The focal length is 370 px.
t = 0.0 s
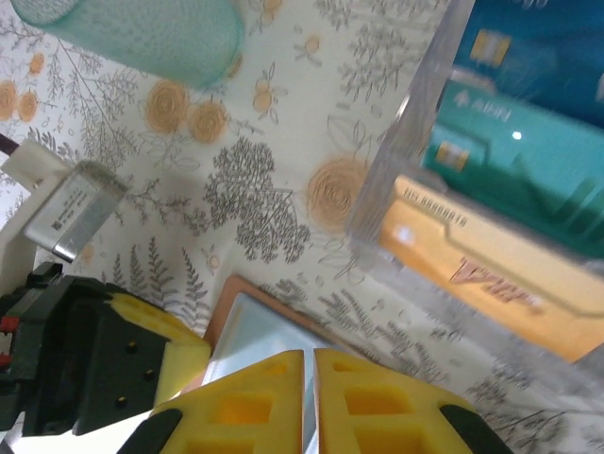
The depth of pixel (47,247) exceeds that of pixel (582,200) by 0.043 meters.
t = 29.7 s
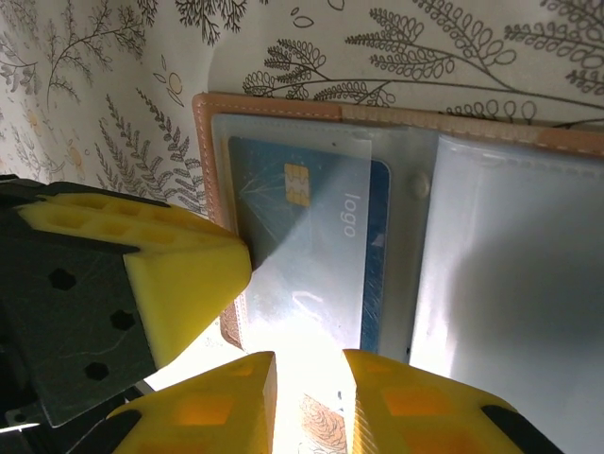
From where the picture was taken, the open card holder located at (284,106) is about 0.102 meters away.
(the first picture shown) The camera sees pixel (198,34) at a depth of 0.197 meters.
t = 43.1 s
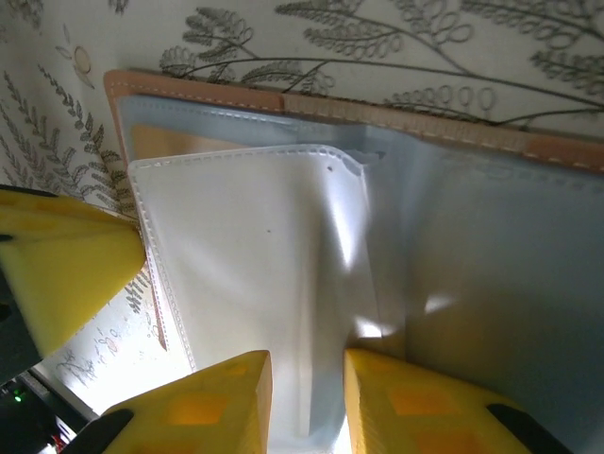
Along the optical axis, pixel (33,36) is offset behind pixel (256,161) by 0.039 meters.
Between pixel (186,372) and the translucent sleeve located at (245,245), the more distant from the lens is pixel (186,372).
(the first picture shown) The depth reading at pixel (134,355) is 0.177 meters.
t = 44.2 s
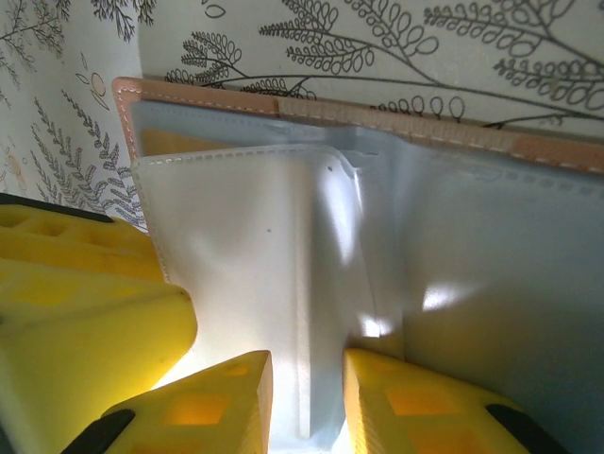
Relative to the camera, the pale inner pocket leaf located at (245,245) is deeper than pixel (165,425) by 0.033 meters.
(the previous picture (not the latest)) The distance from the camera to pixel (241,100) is 0.082 meters.
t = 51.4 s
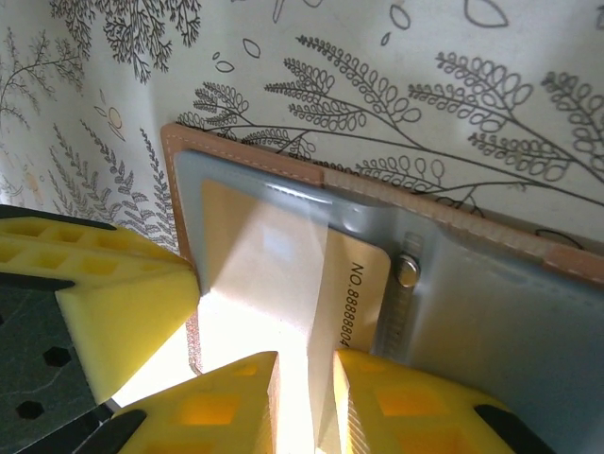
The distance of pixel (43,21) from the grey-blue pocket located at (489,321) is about 0.171 meters.
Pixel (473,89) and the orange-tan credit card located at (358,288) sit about 0.044 meters from each other.
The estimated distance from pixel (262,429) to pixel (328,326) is 0.035 meters.
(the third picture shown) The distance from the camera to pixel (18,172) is 0.170 meters.
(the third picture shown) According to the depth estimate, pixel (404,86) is 0.063 meters from the camera.
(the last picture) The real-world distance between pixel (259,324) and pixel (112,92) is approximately 0.091 meters.
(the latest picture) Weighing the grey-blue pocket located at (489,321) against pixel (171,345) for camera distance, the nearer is the grey-blue pocket located at (489,321).
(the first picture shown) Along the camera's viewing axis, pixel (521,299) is 0.133 meters out.
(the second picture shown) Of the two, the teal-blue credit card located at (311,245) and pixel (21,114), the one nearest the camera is the teal-blue credit card located at (311,245).
